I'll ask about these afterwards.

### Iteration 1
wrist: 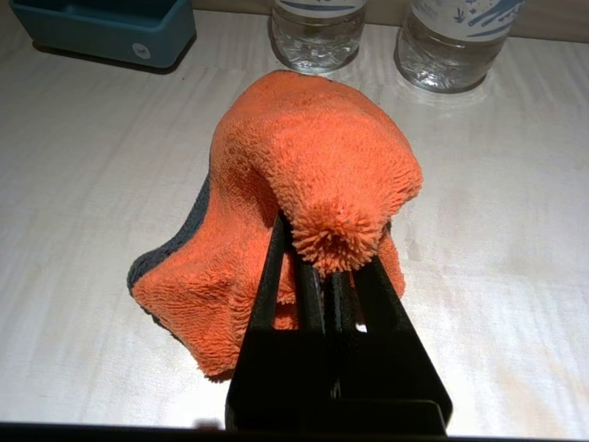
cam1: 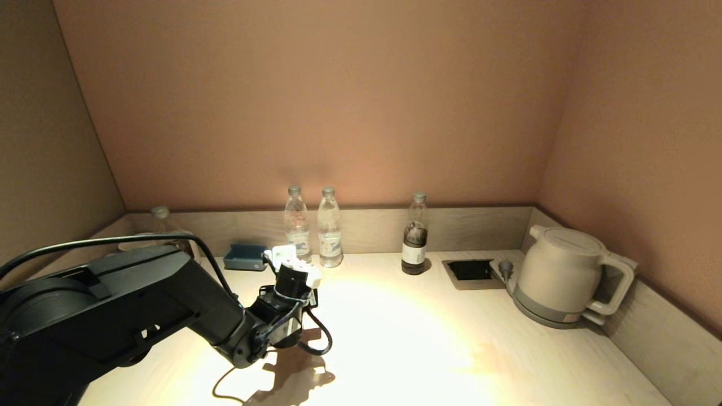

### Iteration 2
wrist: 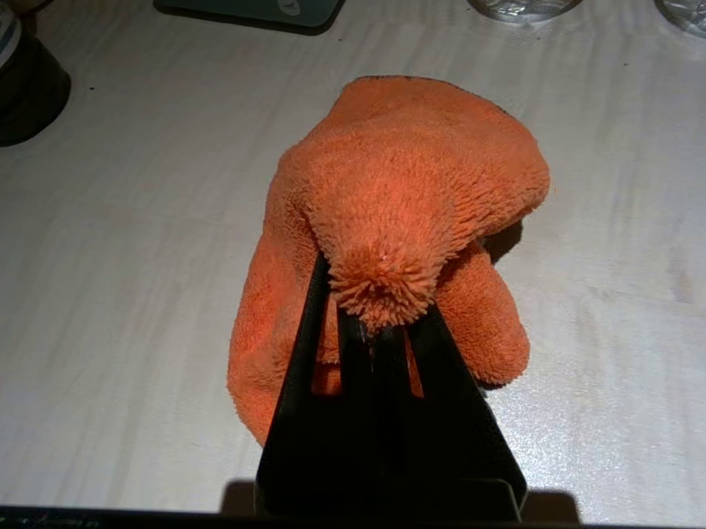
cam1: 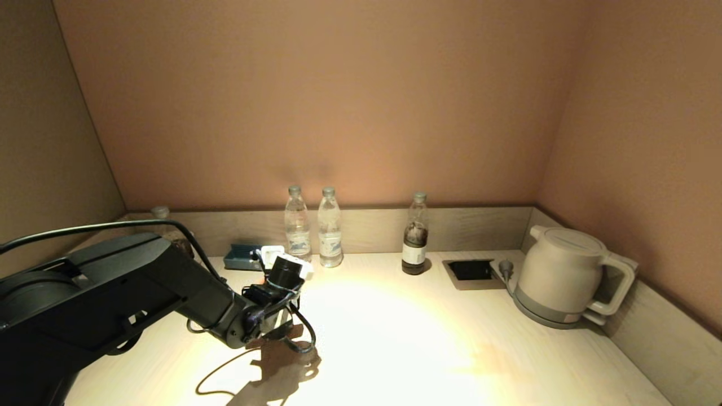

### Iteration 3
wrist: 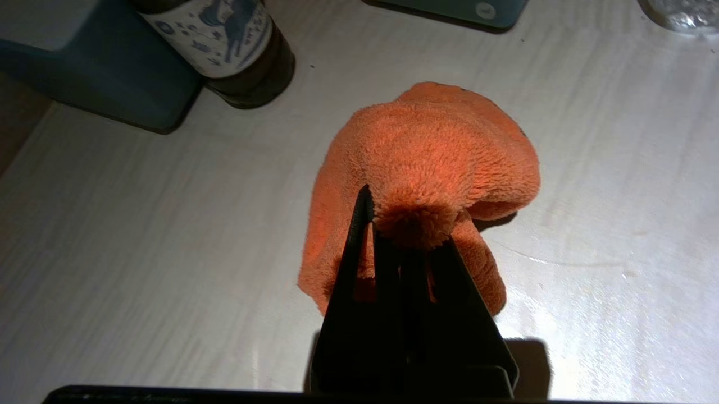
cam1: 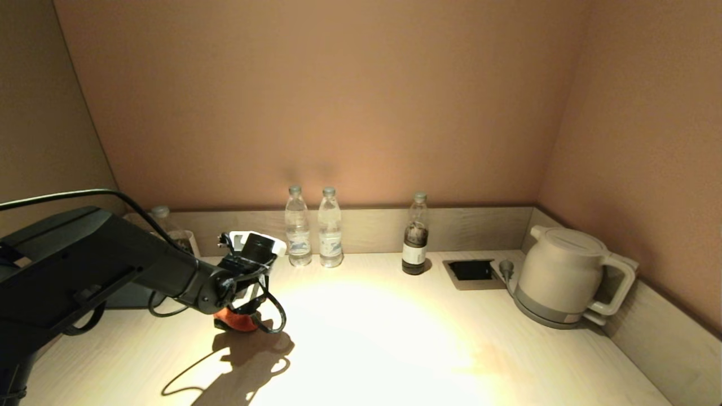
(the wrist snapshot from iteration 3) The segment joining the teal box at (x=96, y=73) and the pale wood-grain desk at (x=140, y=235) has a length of 107 millimeters.
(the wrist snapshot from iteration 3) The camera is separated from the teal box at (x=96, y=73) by 223 millimeters.
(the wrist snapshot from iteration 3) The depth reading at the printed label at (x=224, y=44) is 214 millimeters.
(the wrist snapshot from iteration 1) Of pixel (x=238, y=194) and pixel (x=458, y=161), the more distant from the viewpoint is pixel (x=458, y=161).
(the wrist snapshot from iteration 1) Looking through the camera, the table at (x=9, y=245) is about 205 millimeters away.
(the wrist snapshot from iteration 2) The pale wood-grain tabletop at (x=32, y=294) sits 209 millimeters from the camera.
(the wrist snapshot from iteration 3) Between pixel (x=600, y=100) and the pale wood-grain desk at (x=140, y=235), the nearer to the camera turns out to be pixel (x=600, y=100).
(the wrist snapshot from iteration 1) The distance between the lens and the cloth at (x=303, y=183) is 106 millimeters.
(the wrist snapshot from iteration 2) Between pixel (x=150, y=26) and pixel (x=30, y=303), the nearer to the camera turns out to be pixel (x=30, y=303).
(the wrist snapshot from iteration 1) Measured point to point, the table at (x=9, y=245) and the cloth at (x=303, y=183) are 185 millimeters apart.
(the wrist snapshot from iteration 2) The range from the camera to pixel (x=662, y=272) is 181 millimeters.
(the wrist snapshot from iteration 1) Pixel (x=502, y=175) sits 234 millimeters from the camera.
